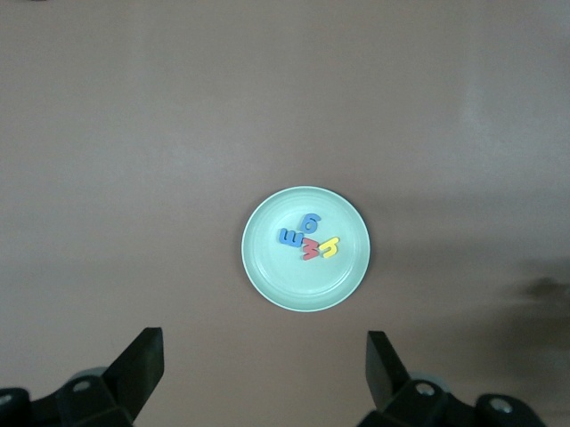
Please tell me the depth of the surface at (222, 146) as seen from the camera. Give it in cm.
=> 55.3
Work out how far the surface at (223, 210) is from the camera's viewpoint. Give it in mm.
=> 564
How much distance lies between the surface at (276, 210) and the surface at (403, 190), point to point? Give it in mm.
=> 204
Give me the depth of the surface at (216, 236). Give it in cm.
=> 56.9
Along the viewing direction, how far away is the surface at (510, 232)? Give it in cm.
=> 54.5
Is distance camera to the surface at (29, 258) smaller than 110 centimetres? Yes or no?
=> yes
